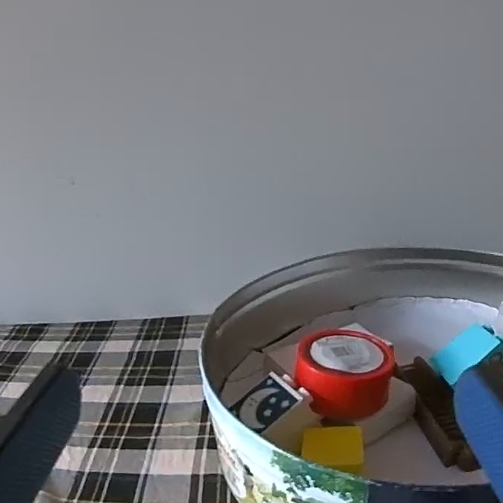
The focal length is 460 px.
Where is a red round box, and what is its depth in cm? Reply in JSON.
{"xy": [344, 378], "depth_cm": 21.3}
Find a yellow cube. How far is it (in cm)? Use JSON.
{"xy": [333, 447], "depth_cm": 19.7}
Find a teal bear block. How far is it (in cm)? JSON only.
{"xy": [467, 352], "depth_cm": 23.8}
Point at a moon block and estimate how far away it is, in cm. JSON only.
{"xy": [272, 401], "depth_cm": 21.5}
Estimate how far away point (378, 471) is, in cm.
21.3
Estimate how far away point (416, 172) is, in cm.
41.6
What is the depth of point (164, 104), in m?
0.39
